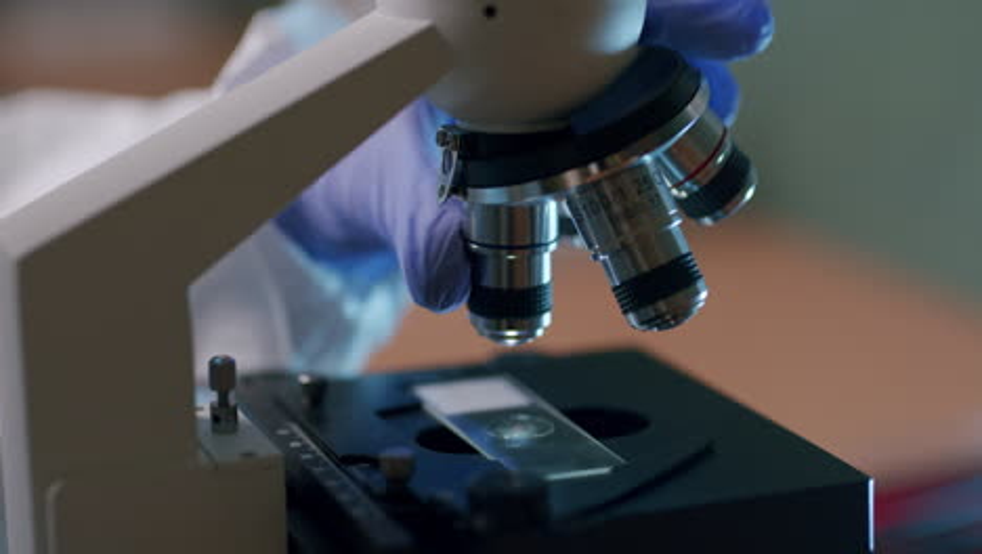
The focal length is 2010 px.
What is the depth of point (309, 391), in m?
0.51
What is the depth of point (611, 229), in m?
0.43
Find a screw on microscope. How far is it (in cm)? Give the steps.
Pixel: (223, 395)
Edge pixels: (221, 357), (225, 433)
Apparent span = sqrt((225 - 221)**2 + (433 - 357)**2) = 76 px
Actual span ~ 1.8 cm
Distance = focal length * actual span / apparent span = 2010 * 1.8 / 76 = 47.6 cm
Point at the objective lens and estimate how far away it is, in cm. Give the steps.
Pixel: (641, 246)
Edge pixels: (605, 177), (678, 324)
Apparent span = sqrt((678 - 605)**2 + (324 - 177)**2) = 164 px
Actual span ~ 3.5 cm
Distance = focal length * actual span / apparent span = 2010 * 3.5 / 164 = 42.9 cm
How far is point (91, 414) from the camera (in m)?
0.42
